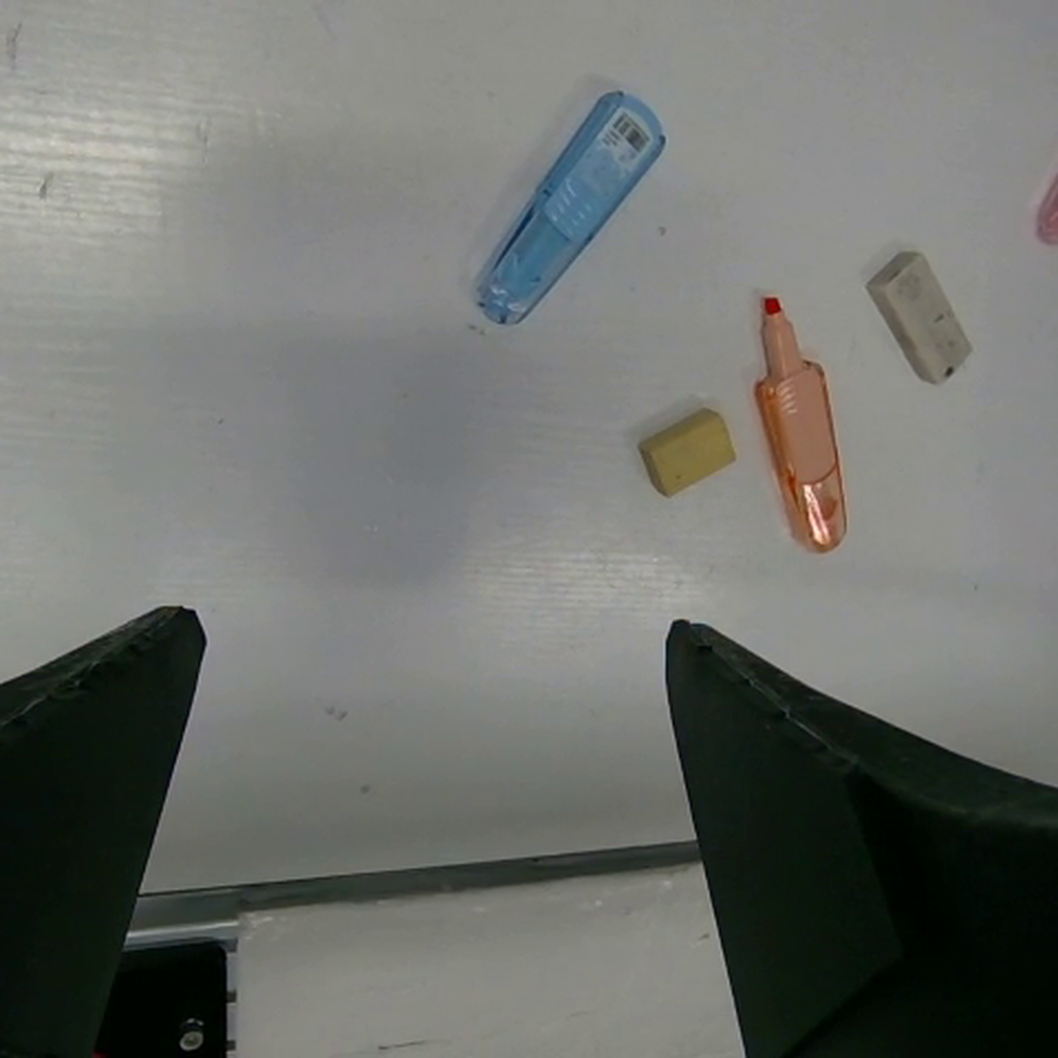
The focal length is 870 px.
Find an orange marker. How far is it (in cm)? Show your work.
Location: (794, 397)
Edge pixels: (767, 430), (832, 418)
Apparent size = √((832 - 767)² + (430 - 418)²) = 66 px
Physical size ≈ 2.7 cm
Depth = focal length × physical size / apparent size = 870 × 2.7 / 66 = 35.6 cm
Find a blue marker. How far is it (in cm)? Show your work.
Location: (618, 144)
Edge pixels: (495, 320), (645, 104)
Apparent size = √((645 - 495)² + (320 - 104)²) = 263 px
Physical size ≈ 8.6 cm
Depth = focal length × physical size / apparent size = 870 × 8.6 / 263 = 28.4 cm
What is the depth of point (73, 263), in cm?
26.9
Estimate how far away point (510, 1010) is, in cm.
43.1
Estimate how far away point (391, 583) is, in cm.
33.6
